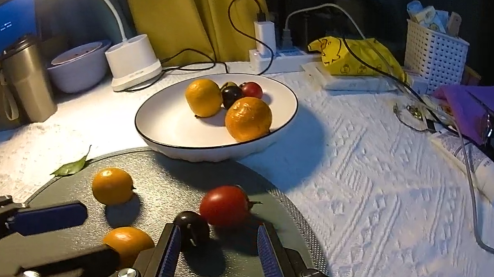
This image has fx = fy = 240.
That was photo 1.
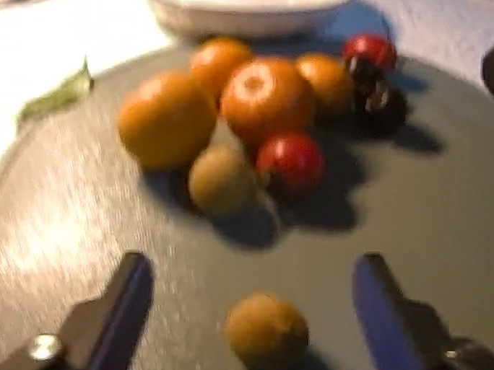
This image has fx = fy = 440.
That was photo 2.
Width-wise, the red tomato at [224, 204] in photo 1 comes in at 3.2 cm.
